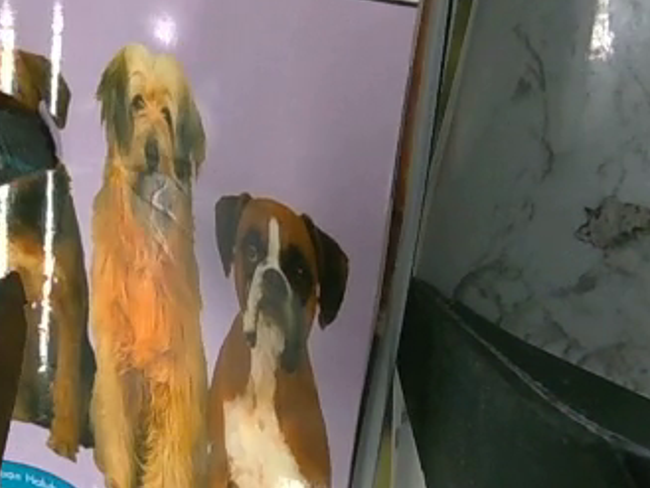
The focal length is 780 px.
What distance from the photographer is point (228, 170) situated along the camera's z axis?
14.9 cm

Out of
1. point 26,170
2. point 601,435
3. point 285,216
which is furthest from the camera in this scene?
point 26,170

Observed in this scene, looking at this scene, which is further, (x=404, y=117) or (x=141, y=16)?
(x=141, y=16)

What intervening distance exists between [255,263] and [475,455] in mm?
58

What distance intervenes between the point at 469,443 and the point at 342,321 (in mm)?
37

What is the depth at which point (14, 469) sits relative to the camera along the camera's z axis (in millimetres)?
250

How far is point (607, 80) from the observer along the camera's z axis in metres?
0.120

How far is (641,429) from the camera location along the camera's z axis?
8.3 cm

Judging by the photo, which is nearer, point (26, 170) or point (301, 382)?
point (301, 382)

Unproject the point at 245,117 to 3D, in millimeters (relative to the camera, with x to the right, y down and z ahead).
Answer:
(-15, -24, 143)

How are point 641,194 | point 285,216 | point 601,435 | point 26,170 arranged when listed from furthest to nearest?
point 26,170
point 285,216
point 641,194
point 601,435

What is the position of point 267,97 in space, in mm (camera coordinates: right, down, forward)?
(-11, -27, 139)

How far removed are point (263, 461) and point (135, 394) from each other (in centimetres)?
4.4

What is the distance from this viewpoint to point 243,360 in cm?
16.0

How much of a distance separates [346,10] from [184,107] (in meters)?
0.043

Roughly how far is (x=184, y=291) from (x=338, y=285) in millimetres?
42

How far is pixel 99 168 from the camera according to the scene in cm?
17.8

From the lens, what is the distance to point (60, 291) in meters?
0.201

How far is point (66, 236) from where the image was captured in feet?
0.633

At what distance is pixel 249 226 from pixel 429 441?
5.0 cm

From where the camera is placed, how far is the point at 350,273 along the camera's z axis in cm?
13.9

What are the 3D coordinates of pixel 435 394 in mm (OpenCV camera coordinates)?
(17, 24, 128)

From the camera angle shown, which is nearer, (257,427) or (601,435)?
(601,435)
